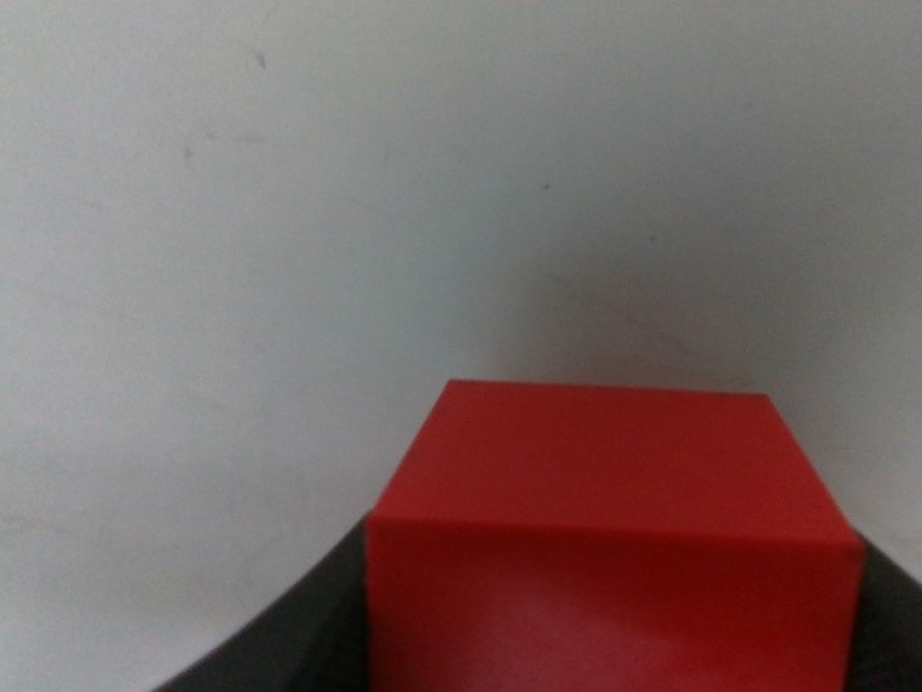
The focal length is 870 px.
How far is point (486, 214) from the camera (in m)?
0.14
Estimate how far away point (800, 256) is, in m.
0.14
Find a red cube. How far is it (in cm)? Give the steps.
Location: (617, 548)
Edges: (367, 536), (855, 536)
Span in the image = 855 - 367 = 488 px
True span ~ 5.2 cm
Depth = focal length * true span / span in the image = 870 * 5.2 / 488 = 9.3 cm
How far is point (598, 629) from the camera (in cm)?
9.0
